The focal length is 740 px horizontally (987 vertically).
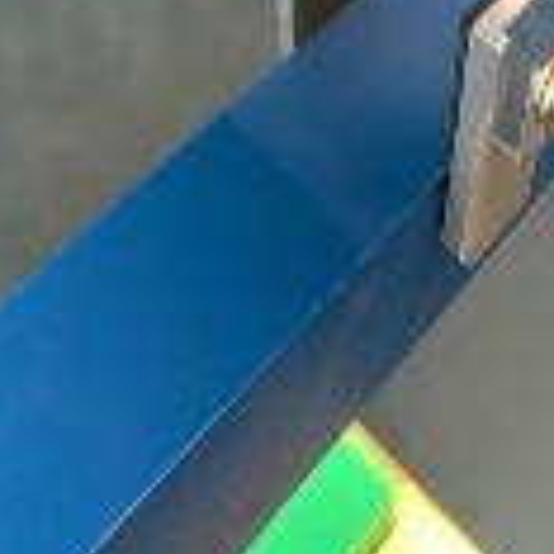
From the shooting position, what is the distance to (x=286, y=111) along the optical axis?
151 mm

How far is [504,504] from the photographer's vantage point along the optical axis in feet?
1.39

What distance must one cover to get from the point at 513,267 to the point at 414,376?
10.0 centimetres

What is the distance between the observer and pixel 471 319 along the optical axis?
486mm

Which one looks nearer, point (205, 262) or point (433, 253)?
point (205, 262)

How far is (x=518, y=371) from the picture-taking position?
1.528 feet

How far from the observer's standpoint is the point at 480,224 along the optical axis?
14.2cm

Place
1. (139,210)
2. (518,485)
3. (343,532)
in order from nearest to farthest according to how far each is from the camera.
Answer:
(139,210) → (343,532) → (518,485)

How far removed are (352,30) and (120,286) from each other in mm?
68

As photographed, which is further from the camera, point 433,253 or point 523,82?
point 433,253

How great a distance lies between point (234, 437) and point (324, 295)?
24 mm

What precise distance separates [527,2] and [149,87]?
37.8cm

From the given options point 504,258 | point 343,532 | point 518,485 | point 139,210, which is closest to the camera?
point 139,210

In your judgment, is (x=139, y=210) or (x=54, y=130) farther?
(x=54, y=130)

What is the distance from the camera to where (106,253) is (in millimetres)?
135

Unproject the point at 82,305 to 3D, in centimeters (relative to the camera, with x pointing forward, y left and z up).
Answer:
(13.0, 3.3, -0.4)

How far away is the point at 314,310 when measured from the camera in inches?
5.01

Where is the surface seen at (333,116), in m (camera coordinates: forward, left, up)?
(0.150, -0.012, 0.024)

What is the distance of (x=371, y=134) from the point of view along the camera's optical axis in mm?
147

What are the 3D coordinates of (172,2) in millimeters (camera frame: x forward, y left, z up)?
(481, 65, 131)

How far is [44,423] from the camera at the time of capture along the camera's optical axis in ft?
0.39

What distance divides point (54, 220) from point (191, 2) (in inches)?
5.41

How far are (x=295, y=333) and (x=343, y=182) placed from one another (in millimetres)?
27
